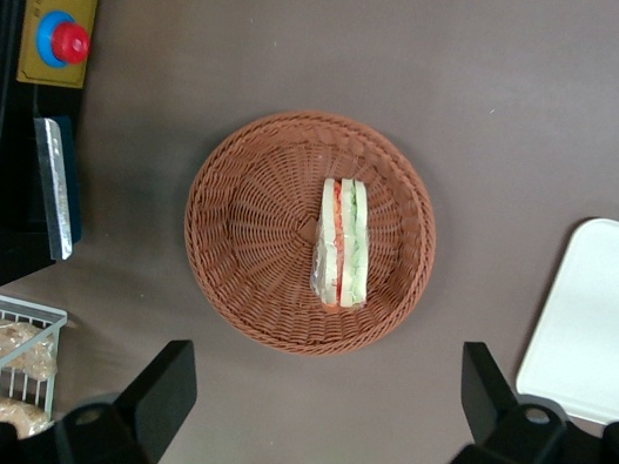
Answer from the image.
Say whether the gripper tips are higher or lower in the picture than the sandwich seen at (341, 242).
In the picture, the gripper tips appear lower than the sandwich seen at (341, 242).
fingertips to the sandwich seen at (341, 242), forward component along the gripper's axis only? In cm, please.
Approximately 32 cm.
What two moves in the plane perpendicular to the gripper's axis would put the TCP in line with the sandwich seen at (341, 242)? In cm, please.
Move the gripper 1 cm to the left and 4 cm down.
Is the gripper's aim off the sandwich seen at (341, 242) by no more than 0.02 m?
No
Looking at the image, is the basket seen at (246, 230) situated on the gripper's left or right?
Left, I think.
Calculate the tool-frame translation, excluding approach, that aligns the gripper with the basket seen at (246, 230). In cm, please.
To line the gripper up with the basket seen at (246, 230) in its own frame, it should move 14 cm to the left and 5 cm down.
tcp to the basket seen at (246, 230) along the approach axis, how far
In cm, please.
The basket seen at (246, 230): 41 cm.
